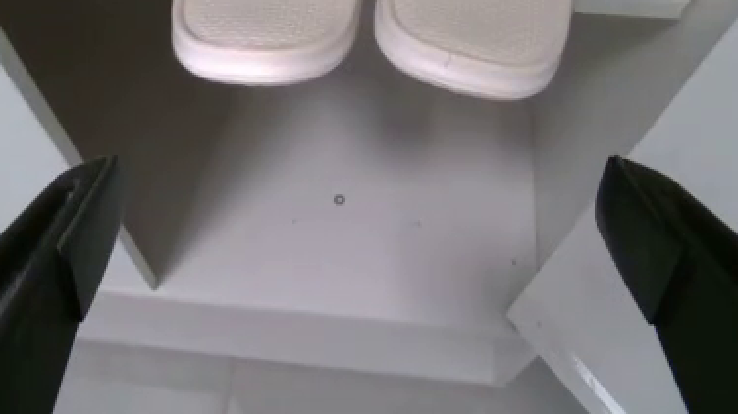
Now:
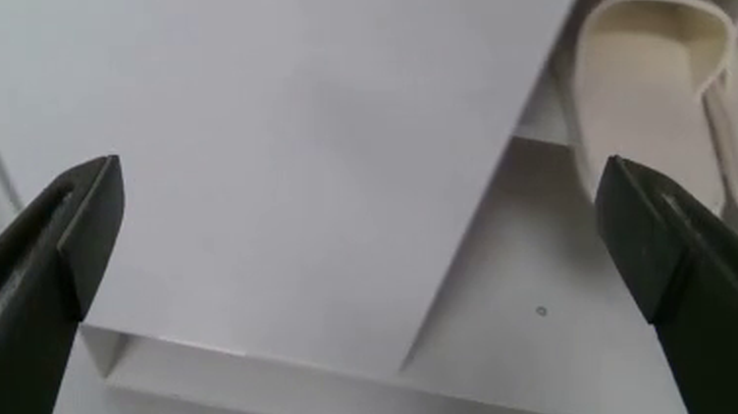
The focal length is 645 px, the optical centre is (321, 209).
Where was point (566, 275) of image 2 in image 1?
[373, 156]
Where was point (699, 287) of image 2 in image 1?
on the gripper
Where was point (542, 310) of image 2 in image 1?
[340, 199]
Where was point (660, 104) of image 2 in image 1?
out of view
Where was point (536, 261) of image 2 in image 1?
[339, 143]
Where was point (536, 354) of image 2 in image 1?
[331, 250]
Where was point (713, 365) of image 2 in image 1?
on the gripper
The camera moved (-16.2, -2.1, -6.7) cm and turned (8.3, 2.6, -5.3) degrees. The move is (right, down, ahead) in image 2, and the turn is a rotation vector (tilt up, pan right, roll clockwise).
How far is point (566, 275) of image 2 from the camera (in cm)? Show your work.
Match in image 1: (373, 156)
Lens distortion: small
Corrected for the turn = (373, 156) rotated by (-8.3, -2.6, 5.3) degrees = (344, 253)
Disparity in x = 344 - 566 = -222 px
Pixels from centre = 344 - 321 = 23 px
Depth = (focal length * move right - pixels from centre * move ahead) / disparity = (645 * (-16.2) - 23 * (-6.7)) / (-222) = (-10449 - (-154.1)) / (-222) = -10294.9 / (-222) = 46.4 cm
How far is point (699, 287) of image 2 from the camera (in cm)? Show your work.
Match in image 1: it moves with the camera, so can't triangulate
Estimated depth ≈ 9.8 cm
